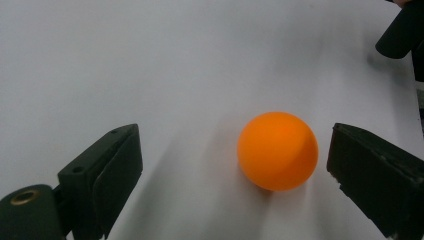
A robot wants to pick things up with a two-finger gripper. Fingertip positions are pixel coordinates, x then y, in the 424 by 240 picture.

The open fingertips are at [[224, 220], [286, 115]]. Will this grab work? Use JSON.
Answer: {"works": true}

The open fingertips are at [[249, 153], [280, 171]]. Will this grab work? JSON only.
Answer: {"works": false, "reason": "too_narrow"}

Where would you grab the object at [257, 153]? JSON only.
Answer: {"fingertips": [[224, 128], [311, 202]]}

